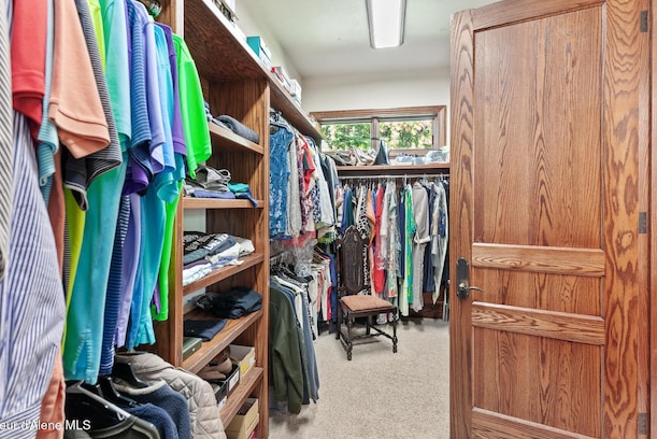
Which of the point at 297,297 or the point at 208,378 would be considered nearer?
the point at 208,378

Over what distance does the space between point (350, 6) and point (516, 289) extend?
90.1 inches

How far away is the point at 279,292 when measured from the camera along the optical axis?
75.0 inches

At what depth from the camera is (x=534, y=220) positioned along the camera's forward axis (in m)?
1.42

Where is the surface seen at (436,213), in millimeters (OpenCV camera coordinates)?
(1080, -60, 3177)

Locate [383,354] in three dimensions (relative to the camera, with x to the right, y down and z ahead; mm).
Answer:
(465, 1147, 2696)

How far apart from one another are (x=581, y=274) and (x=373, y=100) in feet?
9.57

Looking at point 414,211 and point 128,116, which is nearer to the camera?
point 128,116

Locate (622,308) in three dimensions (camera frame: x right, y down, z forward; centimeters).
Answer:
(119, 36, 129)

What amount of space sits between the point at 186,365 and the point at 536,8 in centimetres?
203

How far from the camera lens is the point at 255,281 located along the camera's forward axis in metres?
1.76

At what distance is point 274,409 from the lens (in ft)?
6.47

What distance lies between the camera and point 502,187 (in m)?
1.47

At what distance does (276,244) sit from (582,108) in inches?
78.1

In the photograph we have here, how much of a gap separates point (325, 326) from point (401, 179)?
1790 mm

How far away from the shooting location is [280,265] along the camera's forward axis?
97.4 inches

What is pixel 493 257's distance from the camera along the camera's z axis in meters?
1.50

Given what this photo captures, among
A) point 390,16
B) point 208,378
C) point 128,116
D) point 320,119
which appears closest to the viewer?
point 128,116

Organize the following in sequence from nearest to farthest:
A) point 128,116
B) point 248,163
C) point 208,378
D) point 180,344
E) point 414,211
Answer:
point 128,116 → point 180,344 → point 208,378 → point 248,163 → point 414,211

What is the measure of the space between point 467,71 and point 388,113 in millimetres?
2249

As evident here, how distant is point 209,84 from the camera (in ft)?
5.57

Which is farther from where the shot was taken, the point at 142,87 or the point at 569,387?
the point at 569,387

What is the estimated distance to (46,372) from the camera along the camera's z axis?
1.45 ft
